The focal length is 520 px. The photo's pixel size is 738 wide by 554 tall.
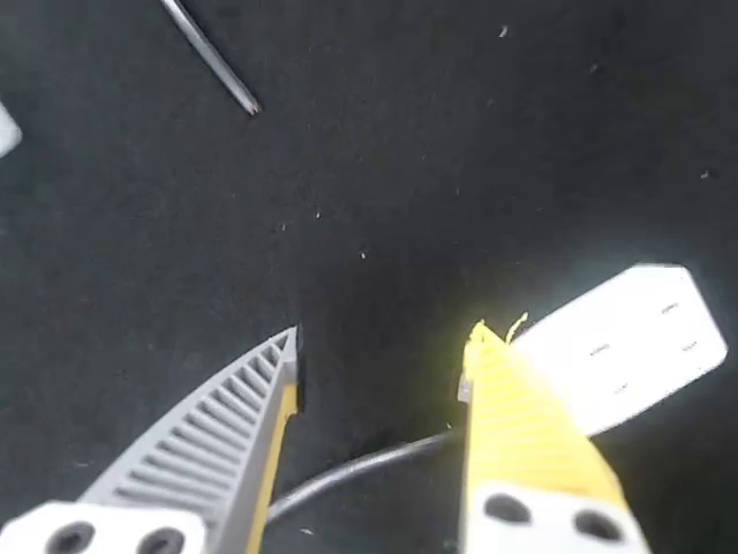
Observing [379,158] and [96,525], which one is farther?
[379,158]

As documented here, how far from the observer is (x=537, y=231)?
158 mm

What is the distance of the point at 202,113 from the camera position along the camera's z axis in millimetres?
156

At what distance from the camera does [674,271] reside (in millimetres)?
136

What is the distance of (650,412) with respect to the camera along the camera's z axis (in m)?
0.16

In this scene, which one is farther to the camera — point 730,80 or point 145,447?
point 730,80

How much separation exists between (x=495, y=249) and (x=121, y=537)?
121mm

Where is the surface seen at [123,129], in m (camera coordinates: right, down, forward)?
(-0.068, -0.041, 0.154)

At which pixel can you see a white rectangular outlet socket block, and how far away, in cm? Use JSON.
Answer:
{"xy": [627, 346], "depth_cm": 13.4}

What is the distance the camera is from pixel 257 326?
0.502ft

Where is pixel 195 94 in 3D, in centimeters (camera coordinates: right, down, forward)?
(-4.7, -5.2, 15.6)

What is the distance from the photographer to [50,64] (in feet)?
0.51

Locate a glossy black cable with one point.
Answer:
(356,466)

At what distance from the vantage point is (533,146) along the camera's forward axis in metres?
0.16

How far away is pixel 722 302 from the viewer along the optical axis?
0.16 m

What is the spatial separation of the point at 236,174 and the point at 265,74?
31 millimetres

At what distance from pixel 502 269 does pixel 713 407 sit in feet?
0.25

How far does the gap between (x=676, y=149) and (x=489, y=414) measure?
0.379 ft

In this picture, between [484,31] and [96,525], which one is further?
[484,31]
